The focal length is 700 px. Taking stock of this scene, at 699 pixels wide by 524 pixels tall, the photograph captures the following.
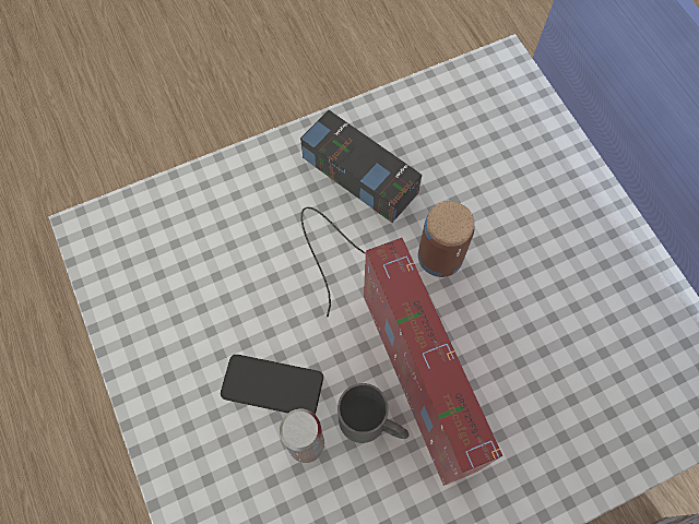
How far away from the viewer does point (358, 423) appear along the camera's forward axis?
1.018 metres

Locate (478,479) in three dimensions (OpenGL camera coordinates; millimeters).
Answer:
(183, -308, -991)

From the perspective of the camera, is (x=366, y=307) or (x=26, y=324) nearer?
(x=366, y=307)

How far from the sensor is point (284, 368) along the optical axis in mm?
1044

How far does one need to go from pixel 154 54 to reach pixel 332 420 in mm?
1432

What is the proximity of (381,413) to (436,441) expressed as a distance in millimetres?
126

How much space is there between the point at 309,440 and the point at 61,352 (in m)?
1.052

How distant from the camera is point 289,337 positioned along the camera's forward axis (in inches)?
42.16

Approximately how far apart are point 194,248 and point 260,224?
4.40 inches

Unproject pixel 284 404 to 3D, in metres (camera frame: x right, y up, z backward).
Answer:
(-0.095, -0.208, -1.024)

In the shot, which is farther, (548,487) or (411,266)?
(548,487)

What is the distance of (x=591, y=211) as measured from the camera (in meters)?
1.152

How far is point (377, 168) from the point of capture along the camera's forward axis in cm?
110.9

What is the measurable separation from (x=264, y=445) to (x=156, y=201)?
0.441 m

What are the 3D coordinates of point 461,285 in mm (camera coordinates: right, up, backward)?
(176, -37, -1103)

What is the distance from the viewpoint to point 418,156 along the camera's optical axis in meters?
1.192

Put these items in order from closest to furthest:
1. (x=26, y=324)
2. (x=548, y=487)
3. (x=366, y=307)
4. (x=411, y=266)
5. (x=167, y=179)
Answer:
(x=411, y=266) → (x=548, y=487) → (x=366, y=307) → (x=167, y=179) → (x=26, y=324)

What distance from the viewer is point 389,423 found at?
949 mm

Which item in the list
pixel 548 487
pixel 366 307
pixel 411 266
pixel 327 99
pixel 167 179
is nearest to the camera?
pixel 411 266

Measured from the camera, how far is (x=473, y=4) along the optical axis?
2116 mm

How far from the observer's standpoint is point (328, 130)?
1137 mm

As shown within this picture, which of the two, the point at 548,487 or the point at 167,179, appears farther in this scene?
the point at 167,179

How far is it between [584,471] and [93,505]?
1.105m
